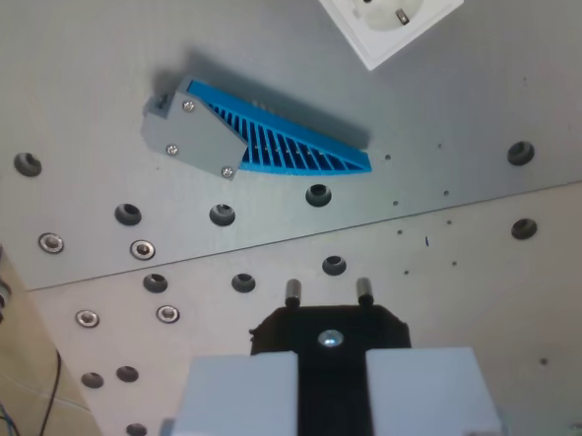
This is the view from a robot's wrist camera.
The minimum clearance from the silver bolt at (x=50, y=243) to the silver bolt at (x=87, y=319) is 2.1 inches.
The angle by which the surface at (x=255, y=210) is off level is 0 deg.
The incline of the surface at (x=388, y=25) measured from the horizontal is 71 deg.
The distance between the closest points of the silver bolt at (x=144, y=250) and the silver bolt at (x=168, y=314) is 1.7 inches.
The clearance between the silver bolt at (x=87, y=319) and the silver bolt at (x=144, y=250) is 2.5 inches.
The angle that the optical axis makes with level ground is 61 deg.
